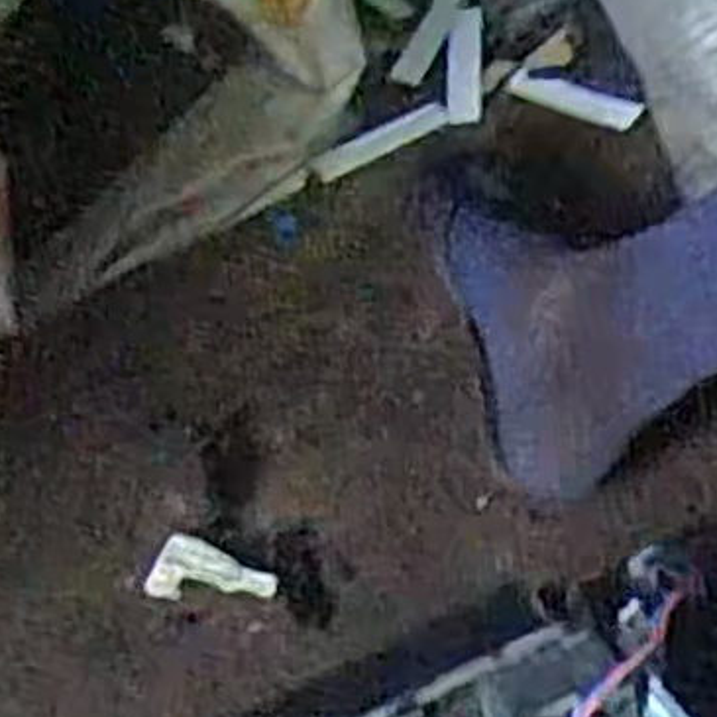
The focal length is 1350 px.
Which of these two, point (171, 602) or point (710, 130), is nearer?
point (171, 602)

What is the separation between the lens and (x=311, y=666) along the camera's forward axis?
28.46 inches

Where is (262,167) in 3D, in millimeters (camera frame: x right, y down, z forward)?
(-68, -133, 953)

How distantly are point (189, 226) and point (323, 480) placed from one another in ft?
0.705

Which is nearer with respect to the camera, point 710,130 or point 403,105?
point 710,130

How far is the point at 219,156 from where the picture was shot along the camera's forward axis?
3.129 feet

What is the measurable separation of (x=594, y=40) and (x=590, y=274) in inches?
11.83

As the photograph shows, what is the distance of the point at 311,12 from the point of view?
3.032ft

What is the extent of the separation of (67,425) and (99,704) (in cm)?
17.6

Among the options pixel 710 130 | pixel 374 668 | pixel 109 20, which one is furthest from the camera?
pixel 109 20

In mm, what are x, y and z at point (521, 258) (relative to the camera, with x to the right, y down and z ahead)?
(92, -56, 765)

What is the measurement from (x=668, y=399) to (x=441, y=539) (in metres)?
0.149

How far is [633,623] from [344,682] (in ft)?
1.213

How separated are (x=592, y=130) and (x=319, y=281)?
0.228 meters

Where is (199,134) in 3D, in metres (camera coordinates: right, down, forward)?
(-0.111, -0.156, 0.948)

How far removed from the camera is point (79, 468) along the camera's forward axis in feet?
2.636

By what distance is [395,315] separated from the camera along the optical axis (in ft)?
2.818

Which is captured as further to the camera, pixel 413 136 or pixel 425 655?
pixel 413 136

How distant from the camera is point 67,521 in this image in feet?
2.578

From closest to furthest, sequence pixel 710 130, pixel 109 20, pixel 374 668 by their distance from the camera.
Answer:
pixel 374 668, pixel 710 130, pixel 109 20

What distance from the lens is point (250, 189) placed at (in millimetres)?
960

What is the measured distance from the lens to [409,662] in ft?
2.358

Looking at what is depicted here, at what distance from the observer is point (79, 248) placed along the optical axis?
87.5cm
